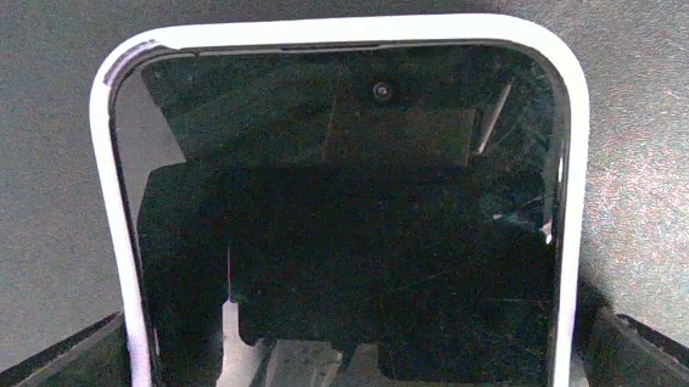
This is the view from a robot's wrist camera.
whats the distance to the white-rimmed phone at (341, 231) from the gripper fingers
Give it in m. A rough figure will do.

0.03

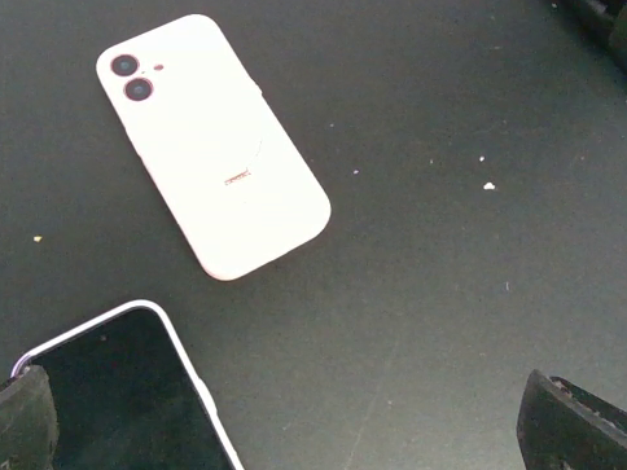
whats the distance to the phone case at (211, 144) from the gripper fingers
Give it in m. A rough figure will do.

0.20

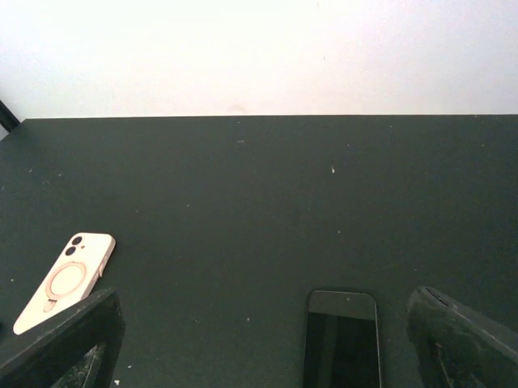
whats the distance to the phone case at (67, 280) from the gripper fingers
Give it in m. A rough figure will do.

0.43

